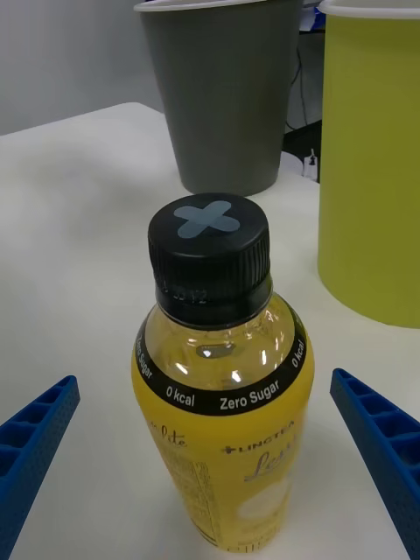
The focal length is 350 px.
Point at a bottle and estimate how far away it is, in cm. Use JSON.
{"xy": [224, 376], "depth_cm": 9.3}
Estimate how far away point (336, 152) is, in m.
0.258
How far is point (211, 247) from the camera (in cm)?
7.6
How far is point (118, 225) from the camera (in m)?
0.483
